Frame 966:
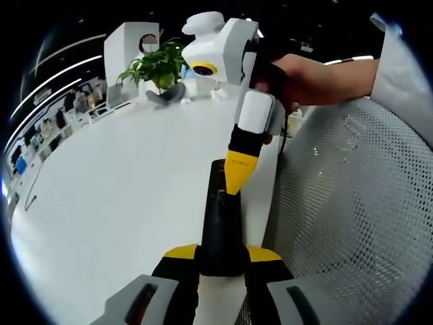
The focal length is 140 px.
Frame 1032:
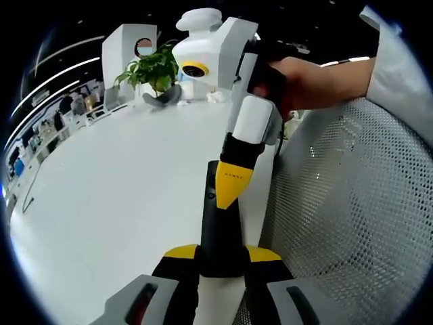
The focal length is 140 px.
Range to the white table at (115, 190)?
17.6 cm from the camera.
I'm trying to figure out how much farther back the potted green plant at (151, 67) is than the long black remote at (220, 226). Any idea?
Roughly 29.8 cm.
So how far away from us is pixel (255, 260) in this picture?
The depth is 8.0 cm.
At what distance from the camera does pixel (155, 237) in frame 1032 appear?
12.9 cm.
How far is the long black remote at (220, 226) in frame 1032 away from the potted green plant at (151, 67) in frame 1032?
Just about 66.2 cm.
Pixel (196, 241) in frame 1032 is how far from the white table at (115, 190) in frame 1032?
Somewhere around 15.6 cm.
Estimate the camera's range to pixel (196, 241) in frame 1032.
Roughly 12.9 cm from the viewpoint.
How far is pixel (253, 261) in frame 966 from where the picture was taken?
7.8 cm from the camera.
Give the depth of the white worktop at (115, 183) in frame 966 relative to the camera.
I'd say 18.7 cm.
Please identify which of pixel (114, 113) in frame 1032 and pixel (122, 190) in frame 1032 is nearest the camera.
Pixel (122, 190) in frame 1032, it seems.
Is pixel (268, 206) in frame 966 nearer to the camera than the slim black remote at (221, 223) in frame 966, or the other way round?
The slim black remote at (221, 223) in frame 966 is nearer the lens.
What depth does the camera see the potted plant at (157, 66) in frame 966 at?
Roughly 43.1 cm.
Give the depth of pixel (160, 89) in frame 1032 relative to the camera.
About 52.6 cm from the camera.
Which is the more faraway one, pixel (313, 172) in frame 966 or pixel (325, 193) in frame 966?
Pixel (313, 172) in frame 966, by depth.
